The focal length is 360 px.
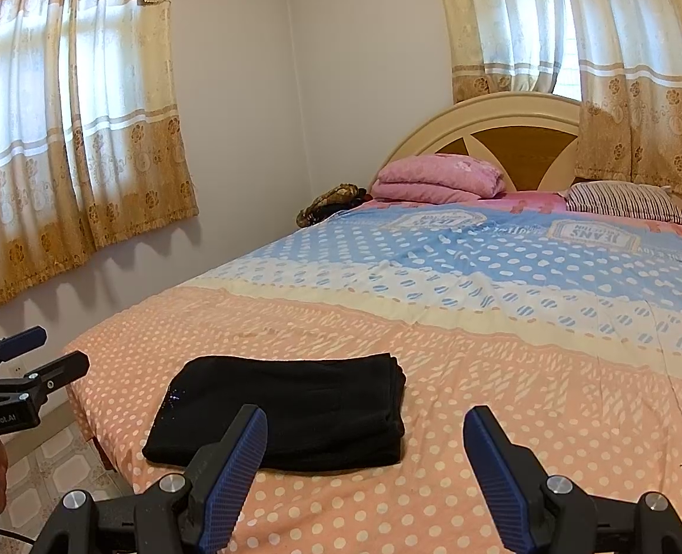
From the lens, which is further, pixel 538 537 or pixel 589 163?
pixel 589 163

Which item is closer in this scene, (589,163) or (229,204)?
(589,163)

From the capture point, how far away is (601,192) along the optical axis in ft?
4.016

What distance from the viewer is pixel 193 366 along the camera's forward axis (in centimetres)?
44.4

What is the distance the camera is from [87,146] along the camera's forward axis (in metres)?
1.251

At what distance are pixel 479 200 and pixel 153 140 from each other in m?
1.558

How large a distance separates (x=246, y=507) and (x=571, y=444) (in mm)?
304

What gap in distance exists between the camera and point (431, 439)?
11.95 inches

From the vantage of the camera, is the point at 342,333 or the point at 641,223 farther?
the point at 641,223

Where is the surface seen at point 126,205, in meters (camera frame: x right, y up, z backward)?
(-1.004, 0.358, -1.458)

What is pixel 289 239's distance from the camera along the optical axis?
1288 mm

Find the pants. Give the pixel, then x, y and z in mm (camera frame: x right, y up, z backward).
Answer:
[289,411], at (-54, -137, -350)

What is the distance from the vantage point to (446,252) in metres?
0.873

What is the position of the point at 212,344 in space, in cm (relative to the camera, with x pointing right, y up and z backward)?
(-22.2, -11.3, -58.7)

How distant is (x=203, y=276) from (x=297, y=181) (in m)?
1.581

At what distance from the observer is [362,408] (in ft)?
1.056

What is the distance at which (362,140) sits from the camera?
7.238ft

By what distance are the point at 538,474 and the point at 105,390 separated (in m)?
0.625
